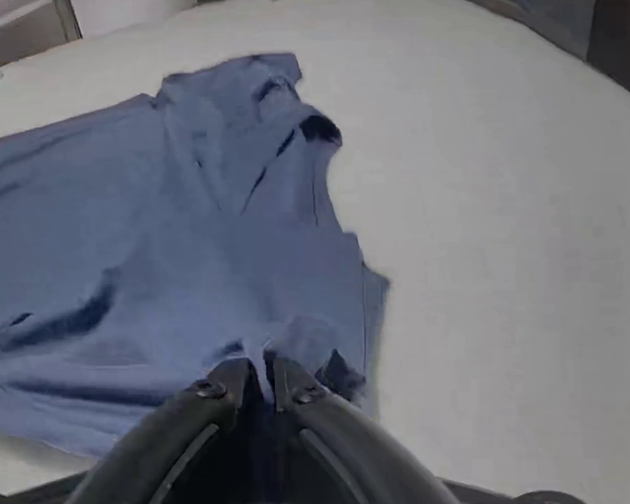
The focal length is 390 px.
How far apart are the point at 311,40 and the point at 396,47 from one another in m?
0.15

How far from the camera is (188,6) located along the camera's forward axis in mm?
2267

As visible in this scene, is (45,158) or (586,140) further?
(45,158)

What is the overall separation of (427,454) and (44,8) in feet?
9.73

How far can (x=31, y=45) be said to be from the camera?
68.73 inches

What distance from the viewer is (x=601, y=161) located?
0.28 m

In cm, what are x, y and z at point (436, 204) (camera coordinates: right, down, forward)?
(8.7, -3.2, 27.1)

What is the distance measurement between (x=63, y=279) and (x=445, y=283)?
23.7 centimetres

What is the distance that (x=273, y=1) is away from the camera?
909 millimetres

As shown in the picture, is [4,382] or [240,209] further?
[240,209]

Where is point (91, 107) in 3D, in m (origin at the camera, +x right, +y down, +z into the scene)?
(-0.341, -0.215, 0.505)

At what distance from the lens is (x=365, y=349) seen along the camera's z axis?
7.59 inches

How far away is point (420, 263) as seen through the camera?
0.777ft

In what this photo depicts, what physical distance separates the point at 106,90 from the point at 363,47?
0.43m

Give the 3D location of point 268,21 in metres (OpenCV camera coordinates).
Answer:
(-0.091, -0.485, 0.729)

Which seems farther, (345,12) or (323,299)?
(345,12)

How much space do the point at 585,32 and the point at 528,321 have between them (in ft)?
5.91

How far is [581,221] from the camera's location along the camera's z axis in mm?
243

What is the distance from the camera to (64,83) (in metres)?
0.66

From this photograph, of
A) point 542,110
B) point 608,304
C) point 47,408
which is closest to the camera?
point 47,408

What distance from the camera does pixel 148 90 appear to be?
0.51 m

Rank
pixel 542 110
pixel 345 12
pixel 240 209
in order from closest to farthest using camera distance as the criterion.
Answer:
pixel 240 209, pixel 542 110, pixel 345 12

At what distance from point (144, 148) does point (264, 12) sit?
669 mm
